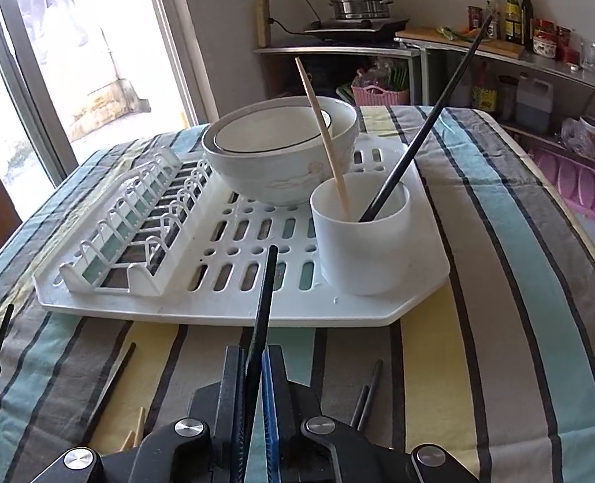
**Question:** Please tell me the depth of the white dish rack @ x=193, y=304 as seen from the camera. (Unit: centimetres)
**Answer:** Roughly 25.9 centimetres

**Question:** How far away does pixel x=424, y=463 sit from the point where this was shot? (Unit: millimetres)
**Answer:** Roughly 63 millimetres

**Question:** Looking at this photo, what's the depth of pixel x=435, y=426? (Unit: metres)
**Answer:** Roughly 0.176 metres

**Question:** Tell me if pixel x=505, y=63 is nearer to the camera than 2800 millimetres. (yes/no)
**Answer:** Yes

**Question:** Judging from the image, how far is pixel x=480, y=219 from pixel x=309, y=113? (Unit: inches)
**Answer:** Roughly 8.1 inches

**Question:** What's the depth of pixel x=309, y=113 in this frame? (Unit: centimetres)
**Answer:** Roughly 36.6 centimetres

